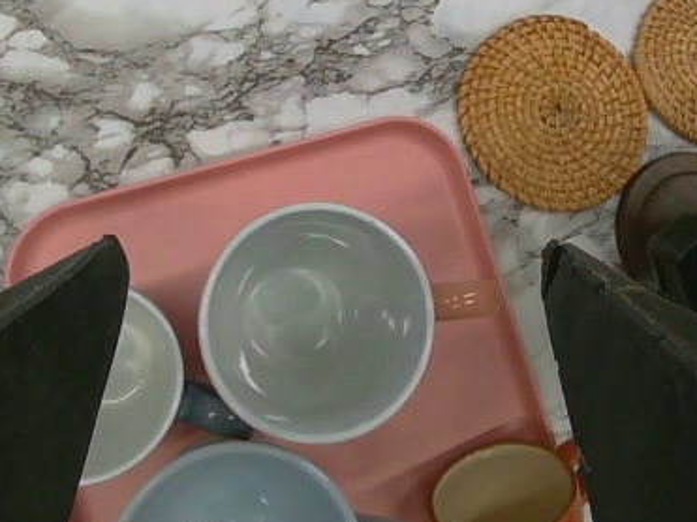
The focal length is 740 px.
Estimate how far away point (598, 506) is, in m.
0.12
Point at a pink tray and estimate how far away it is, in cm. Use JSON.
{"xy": [378, 160], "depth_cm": 37.1}
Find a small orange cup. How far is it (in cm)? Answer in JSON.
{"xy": [506, 517], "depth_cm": 31.7}
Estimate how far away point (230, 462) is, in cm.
25.6
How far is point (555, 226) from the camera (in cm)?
38.6
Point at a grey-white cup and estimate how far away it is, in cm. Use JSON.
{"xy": [139, 385], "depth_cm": 27.8}
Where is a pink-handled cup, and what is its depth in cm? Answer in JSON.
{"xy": [316, 320], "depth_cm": 31.4}
